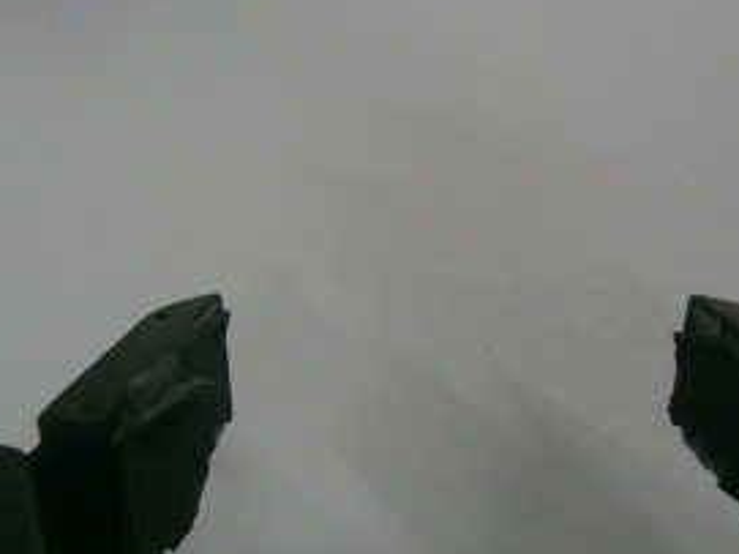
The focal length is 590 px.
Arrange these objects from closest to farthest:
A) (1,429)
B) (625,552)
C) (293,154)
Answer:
(625,552) → (1,429) → (293,154)

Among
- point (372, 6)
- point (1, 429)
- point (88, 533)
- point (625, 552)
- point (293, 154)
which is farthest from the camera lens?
point (372, 6)

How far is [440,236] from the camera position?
152mm

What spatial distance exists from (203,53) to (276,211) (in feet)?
0.216

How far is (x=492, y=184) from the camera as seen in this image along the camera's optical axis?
15.9 cm

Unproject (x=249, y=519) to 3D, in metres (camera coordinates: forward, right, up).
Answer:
(0.123, -0.025, -0.051)

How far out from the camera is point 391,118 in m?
0.172

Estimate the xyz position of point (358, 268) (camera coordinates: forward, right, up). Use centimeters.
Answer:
(14.9, -0.3, 0.2)

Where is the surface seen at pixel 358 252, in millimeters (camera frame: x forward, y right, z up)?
(152, -3, 6)

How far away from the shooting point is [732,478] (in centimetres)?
7.9

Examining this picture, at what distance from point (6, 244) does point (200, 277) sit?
0.176 feet

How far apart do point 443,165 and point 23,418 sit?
0.120 m

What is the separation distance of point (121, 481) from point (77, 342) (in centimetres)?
9.2

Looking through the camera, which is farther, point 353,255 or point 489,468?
point 353,255

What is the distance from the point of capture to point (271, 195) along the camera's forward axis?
16.2cm

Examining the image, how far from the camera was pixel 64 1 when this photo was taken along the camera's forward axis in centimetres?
20.3

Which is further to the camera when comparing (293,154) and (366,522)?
(293,154)

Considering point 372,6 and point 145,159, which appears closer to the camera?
point 145,159

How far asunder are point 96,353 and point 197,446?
0.237ft

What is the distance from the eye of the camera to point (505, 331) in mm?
139

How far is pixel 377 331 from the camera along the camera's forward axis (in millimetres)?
141

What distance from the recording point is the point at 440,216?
0.509 feet

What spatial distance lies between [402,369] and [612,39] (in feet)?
0.413
